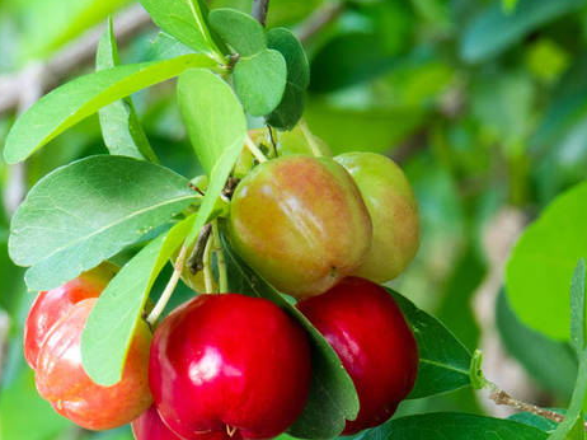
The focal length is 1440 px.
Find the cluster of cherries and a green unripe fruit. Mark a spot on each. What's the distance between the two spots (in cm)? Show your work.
Cluster of cherries: at (242, 336), depth ≈ 18.8 cm
Green unripe fruit: at (300, 224), depth ≈ 19.2 cm
Gap across the image ≈ 1.7 cm
Depth gap = 19.2 − 18.8 = 0.4 cm
Straight-line distance = √(gap across the image² + depth gap²) = √(1.7² + 0.4²) = 1.7 cm
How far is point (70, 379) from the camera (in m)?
0.20
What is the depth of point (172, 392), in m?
0.19
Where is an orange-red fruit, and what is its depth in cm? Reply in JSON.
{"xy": [367, 346], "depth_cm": 19.5}
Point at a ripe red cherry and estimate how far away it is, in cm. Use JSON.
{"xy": [229, 371], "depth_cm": 18.9}
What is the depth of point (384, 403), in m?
0.20
